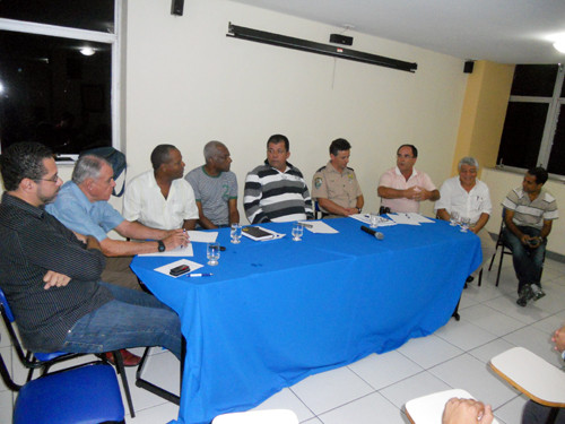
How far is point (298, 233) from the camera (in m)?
2.51
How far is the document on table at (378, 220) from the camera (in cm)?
317.0
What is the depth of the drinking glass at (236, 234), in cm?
239.3
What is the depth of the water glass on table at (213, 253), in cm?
200.2
